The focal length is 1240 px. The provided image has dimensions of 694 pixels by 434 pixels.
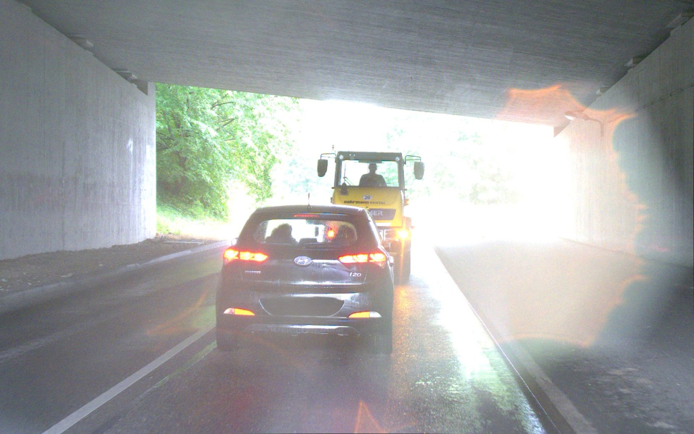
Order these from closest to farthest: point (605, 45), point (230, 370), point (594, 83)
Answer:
point (230, 370)
point (605, 45)
point (594, 83)

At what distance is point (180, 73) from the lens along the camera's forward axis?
37626mm

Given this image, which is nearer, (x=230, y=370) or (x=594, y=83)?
(x=230, y=370)

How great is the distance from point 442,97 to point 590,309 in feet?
84.1

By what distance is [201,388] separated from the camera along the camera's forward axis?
33.3 ft

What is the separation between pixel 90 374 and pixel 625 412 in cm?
472

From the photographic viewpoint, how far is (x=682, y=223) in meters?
27.4

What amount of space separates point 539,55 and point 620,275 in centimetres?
1083

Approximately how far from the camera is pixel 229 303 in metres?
11.3

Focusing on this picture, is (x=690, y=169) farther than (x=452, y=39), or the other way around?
(x=452, y=39)

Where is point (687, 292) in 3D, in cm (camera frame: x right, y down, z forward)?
(525, 122, 1896)

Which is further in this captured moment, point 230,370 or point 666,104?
point 666,104

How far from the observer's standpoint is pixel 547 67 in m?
34.6

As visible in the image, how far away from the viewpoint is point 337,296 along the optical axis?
11234 millimetres

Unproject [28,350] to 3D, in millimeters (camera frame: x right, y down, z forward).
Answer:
(-3100, 1343, 12149)

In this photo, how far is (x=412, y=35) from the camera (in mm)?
30657

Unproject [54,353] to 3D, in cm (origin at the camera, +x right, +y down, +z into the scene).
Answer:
(-281, 136, 1201)

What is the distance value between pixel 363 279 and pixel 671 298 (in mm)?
7970

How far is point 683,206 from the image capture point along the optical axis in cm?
2742

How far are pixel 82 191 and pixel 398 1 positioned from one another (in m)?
9.17

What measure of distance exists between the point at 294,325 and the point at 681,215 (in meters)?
18.0

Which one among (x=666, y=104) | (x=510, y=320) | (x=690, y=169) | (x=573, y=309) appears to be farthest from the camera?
(x=666, y=104)

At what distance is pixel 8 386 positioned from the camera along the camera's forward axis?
9.94m
